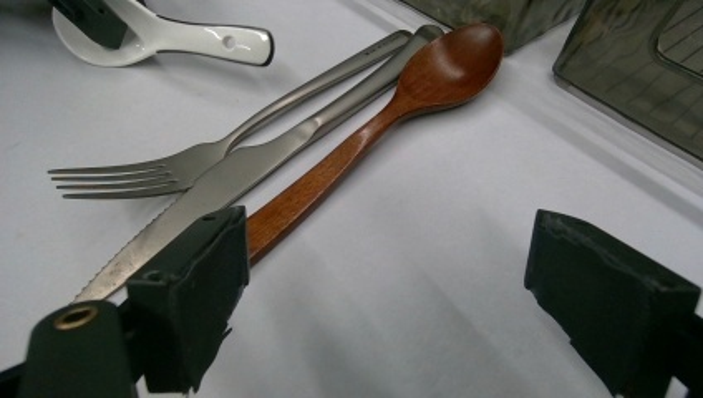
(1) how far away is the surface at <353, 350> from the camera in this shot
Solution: 11.4 centimeters
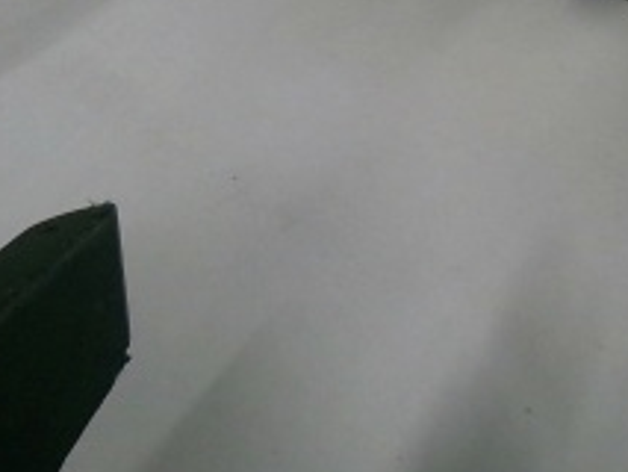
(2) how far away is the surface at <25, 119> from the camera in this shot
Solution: 15.7 centimeters
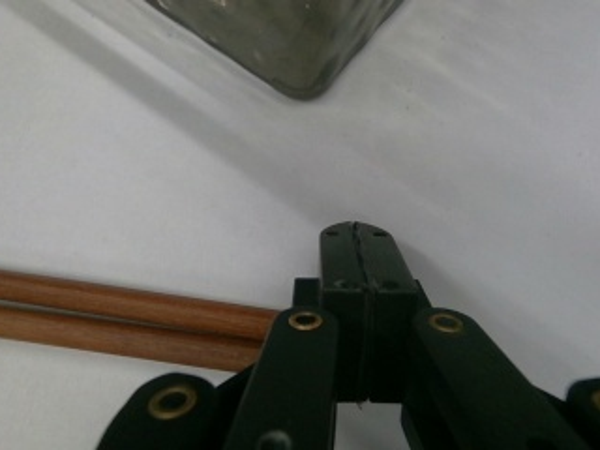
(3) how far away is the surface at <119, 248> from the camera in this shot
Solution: 11.2 centimeters
